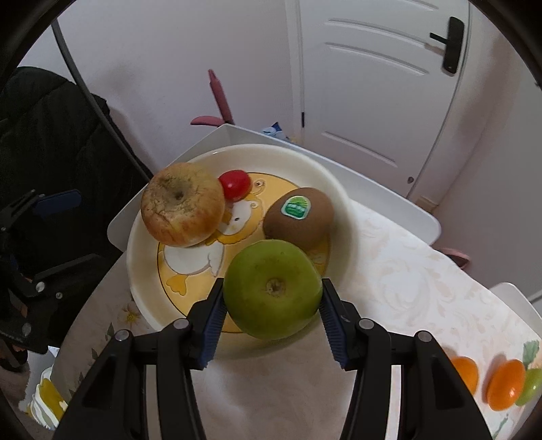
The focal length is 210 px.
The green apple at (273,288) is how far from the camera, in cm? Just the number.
9.3
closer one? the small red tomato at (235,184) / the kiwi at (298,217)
kiwi
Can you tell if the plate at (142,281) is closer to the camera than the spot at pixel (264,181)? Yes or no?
yes
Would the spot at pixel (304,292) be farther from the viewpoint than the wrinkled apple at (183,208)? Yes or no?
no
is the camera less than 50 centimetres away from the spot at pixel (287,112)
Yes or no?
no
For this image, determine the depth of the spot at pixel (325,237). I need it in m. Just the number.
0.163
